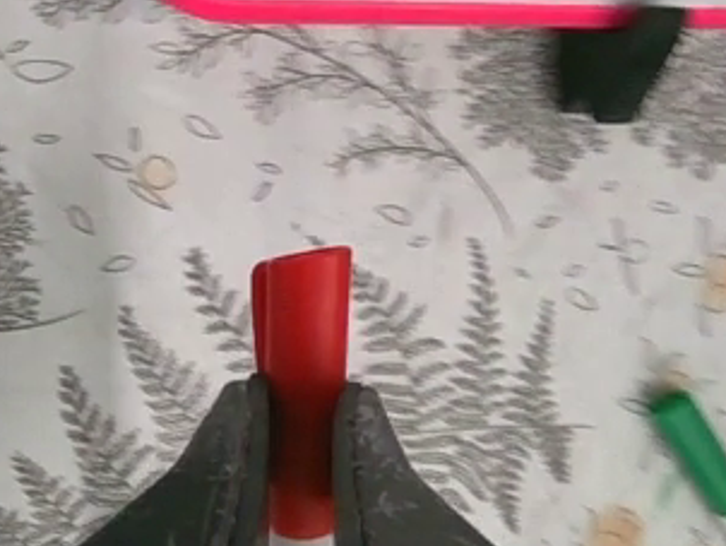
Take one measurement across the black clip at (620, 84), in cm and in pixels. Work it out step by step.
Real size: about 2.3 cm
Opposite edges: (620, 25), (620, 123)
Size in pixels = 123 - 25 = 98 px
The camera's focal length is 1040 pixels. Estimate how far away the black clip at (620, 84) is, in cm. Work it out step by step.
Depth = focal length * real size / size in pixels = 1040 * 2.3 / 98 = 24.4 cm
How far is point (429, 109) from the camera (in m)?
0.250
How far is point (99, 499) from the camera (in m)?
0.227
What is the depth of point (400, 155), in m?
0.248
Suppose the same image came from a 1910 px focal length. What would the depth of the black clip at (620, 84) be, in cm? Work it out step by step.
Depth = focal length * real size / size in pixels = 1910 * 2.3 / 98 = 44.8 cm
